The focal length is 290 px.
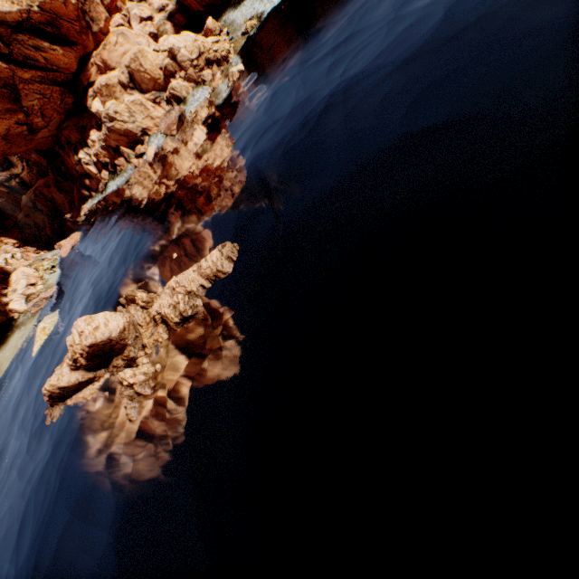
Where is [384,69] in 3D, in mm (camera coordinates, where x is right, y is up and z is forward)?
(4801, 11081, 14562)

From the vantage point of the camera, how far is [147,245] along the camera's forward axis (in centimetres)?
2383

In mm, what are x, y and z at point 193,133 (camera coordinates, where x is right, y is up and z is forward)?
(-10650, 17250, 32000)

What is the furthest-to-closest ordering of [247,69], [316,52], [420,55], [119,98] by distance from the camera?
[119,98] > [247,69] > [316,52] > [420,55]

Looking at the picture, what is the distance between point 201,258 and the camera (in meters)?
17.0

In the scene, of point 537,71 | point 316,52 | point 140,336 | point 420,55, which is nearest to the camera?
point 537,71

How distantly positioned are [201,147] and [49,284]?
1184 inches

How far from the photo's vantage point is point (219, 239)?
55.0 feet

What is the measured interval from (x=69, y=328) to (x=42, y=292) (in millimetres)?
18441

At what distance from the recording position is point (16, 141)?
157ft

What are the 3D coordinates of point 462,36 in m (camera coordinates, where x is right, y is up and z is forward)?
(7.25, 10.58, 12.12)

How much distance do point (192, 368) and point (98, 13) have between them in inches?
2315

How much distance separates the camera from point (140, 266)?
2242cm

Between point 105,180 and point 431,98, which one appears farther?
point 105,180

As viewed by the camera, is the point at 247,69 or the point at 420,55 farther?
the point at 247,69

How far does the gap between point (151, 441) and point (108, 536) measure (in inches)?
135

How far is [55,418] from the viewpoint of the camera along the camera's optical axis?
18609 mm

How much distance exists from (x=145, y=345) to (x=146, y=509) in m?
8.03

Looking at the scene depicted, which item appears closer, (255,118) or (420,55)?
(420,55)

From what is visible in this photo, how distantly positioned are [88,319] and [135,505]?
10.3 meters

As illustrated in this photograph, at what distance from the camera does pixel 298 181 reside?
14.6m

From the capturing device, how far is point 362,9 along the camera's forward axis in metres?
19.8

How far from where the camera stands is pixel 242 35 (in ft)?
131
